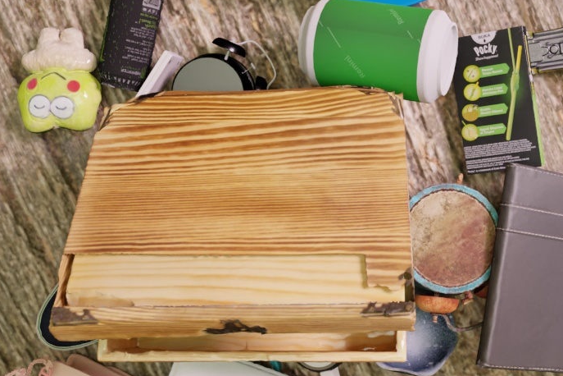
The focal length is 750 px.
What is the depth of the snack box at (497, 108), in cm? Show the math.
Edges: (484, 32), (501, 171)
Real span ≈ 15.0 cm
Apparent span = sqrt((501 - 484)^2 + (171 - 32)^2) = 140 px
Depth = focal length * real span / apparent span = 750 * 15.0 / 140 = 80.4 cm
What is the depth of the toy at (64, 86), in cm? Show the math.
Edges: (47, 27), (47, 131)
Real span ≈ 11.1 cm
Apparent span = 131 - 27 = 104 px
Depth = focal length * real span / apparent span = 750 * 11.1 / 104 = 80.0 cm
